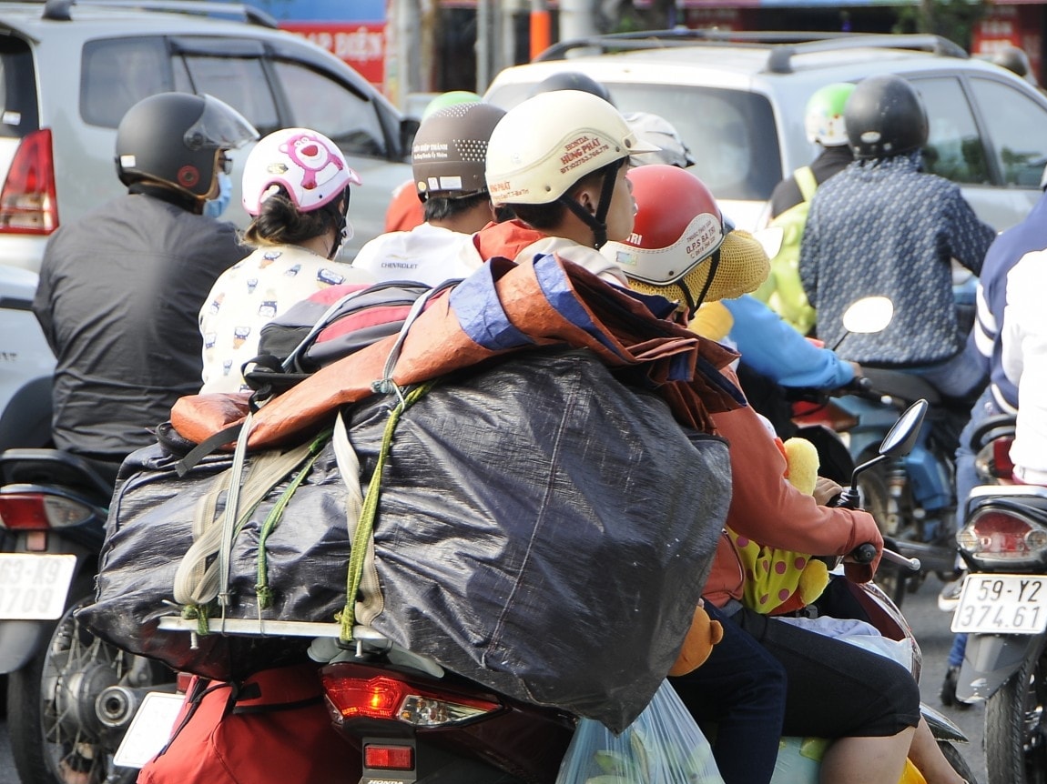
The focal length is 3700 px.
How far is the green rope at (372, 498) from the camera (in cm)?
558.6
